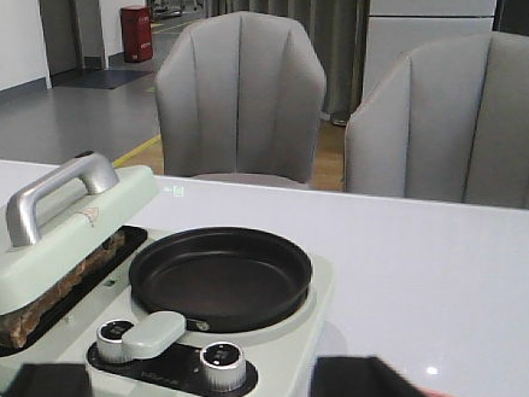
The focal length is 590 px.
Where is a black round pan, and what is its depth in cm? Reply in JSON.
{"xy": [234, 279], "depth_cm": 55.6}
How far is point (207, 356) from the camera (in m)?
0.416
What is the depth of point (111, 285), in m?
0.547
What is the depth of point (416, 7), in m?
2.879
